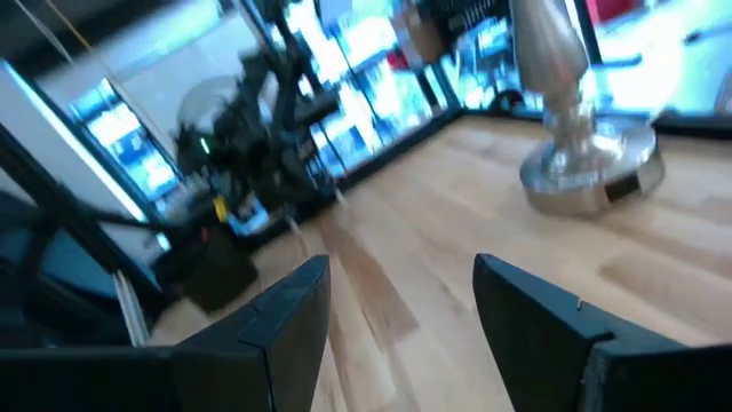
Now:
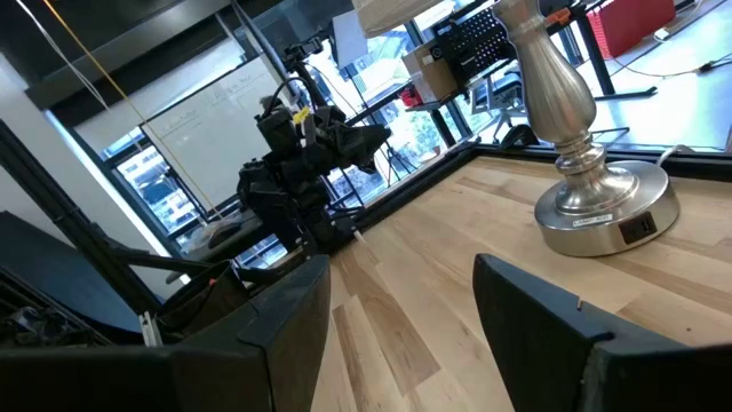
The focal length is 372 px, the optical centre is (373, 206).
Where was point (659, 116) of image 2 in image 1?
[644, 82]
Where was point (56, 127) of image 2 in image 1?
[19, 84]
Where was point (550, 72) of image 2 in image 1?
[544, 21]
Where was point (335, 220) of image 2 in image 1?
[316, 182]
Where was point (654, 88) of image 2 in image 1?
[640, 56]
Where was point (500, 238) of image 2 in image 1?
[483, 199]
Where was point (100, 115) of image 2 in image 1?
[65, 70]
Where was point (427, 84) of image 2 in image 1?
[413, 44]
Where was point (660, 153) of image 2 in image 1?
[648, 115]
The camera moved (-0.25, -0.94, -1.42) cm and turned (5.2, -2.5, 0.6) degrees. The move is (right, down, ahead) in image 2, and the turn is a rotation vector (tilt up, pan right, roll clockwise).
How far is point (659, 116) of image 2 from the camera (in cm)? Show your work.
Same point in image 1: (644, 82)
Lens distortion: small
Without the rotation = (644, 82) rotated by (-5.2, 2.5, -0.6) degrees = (661, 112)
Parallax in y = 112 - 116 = -4 px, too small to triangulate
Depth ≈ 238.6 cm
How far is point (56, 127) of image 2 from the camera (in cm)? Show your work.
Same point in image 1: (19, 84)
Lens distortion: small
Without the rotation = (19, 84) rotated by (-5.2, 2.5, -0.6) degrees = (56, 128)
Parallax in y = 128 - 127 = 1 px, too small to triangulate
Depth ≈ 315.3 cm
